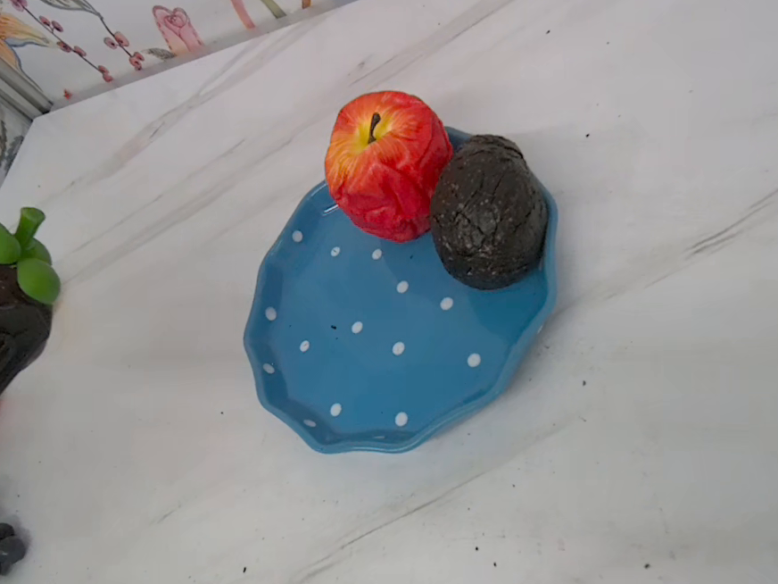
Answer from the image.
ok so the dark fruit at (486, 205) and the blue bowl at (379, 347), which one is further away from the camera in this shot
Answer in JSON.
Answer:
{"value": "blue bowl"}
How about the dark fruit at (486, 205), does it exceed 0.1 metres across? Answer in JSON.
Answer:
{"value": false}
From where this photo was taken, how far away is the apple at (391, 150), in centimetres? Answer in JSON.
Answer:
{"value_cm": 31}
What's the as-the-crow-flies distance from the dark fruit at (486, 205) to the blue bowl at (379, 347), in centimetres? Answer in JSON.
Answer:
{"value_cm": 10}
